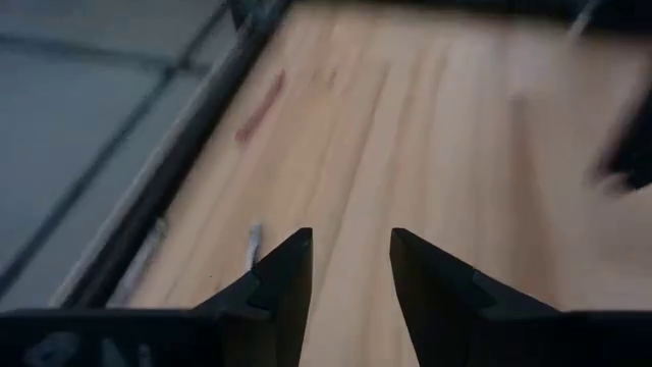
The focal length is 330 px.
(1) Quick one: the maroon crayon at (259,105) nearer the lens than the grey crayon at (255,243)?
A: Yes B: No
Solution: B
(2) How much distance separates the camera from the surface at (439,327)?
A: 7.3 centimeters B: 11.6 centimeters C: 18.3 centimeters D: 4.6 centimeters
Solution: A
(3) Who is nearer to the camera, the surface at (275,294) or the surface at (51,249)?
A: the surface at (51,249) B: the surface at (275,294)
Solution: B
(4) Nearer to camera: the surface at (61,94), or the surface at (497,231)?
A: the surface at (61,94) B: the surface at (497,231)
Solution: B
